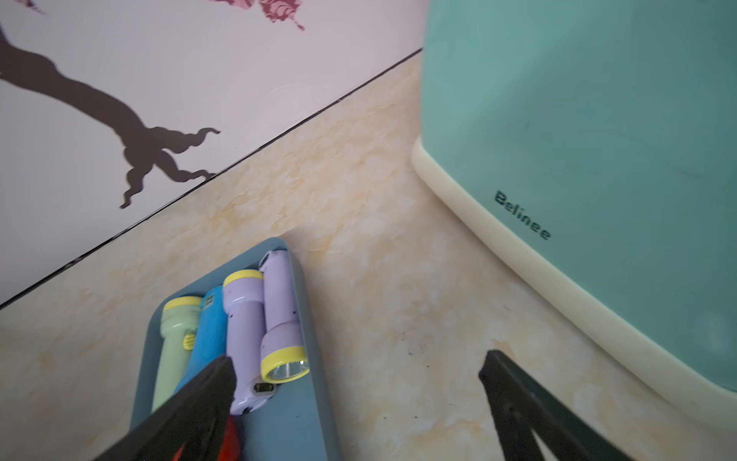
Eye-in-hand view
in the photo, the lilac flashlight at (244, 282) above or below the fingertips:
above
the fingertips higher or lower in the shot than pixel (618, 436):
higher
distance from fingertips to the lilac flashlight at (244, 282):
0.220 metres
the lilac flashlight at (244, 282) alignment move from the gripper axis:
0.126 metres left; 0.088 metres down
